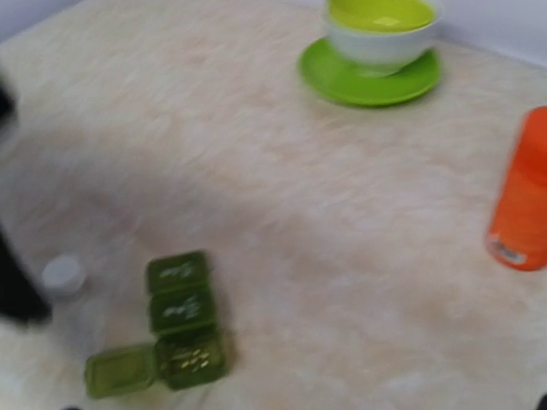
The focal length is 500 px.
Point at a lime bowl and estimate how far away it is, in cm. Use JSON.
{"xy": [366, 9], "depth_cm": 53.0}
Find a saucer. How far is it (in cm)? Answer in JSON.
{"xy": [332, 75], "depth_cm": 52.0}
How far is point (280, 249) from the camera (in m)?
0.358
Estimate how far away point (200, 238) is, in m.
0.369
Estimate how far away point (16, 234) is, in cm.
37.8
